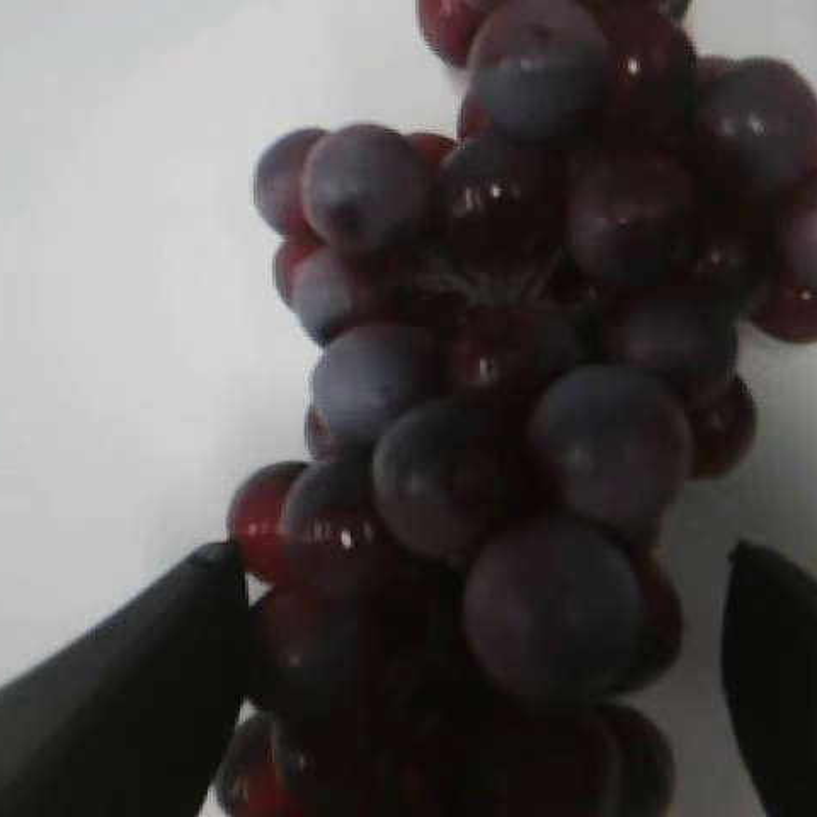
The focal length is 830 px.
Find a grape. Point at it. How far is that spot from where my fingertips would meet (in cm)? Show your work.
Where the fingertips would meet: at (487, 610), depth ≈ 12.0 cm
Grape: at (588, 254), depth ≈ 10.5 cm
Forward = object depth − fingertip depth = 10.5 − 12.0 = -1.5 cm
Right of the fingertips ≈ 1.2 cm
Down from the fingertips ≈ -4.9 cm
Straight-line distance = √(forward² + right² + down²) = √((-1.5)² + 1.2² + (-4.9)²) = 5.3 cm
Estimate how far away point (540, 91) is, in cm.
10.1
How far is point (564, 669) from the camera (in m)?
0.08
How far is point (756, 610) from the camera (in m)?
0.11
